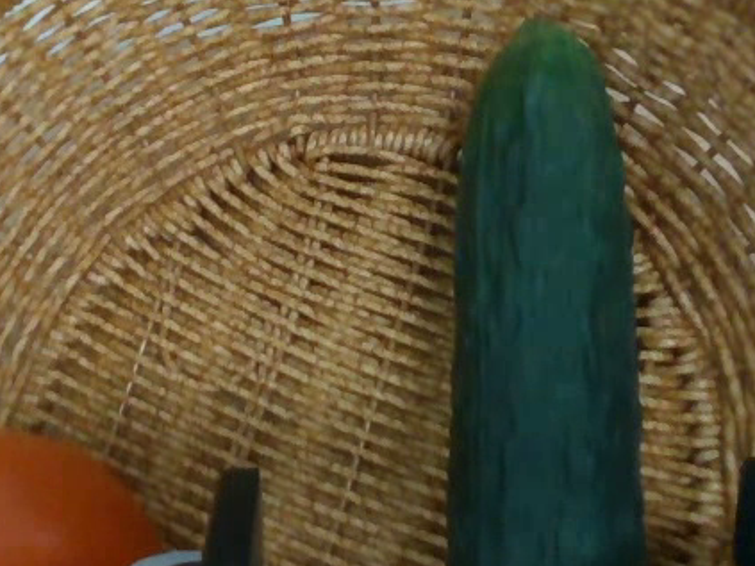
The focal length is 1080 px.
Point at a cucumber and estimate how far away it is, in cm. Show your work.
Position in the image: (543, 490)
Opposite edges: (455, 344), (636, 346)
Size in the image = sqrt((636 - 455)^2 + (346 - 344)^2) = 181 px
Real size: about 3.6 cm
Distance = focal length * real size / size in the image = 1080 * 3.6 / 181 = 21.5 cm
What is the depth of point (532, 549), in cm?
20.4
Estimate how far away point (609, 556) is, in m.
0.204
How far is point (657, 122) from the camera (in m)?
0.245
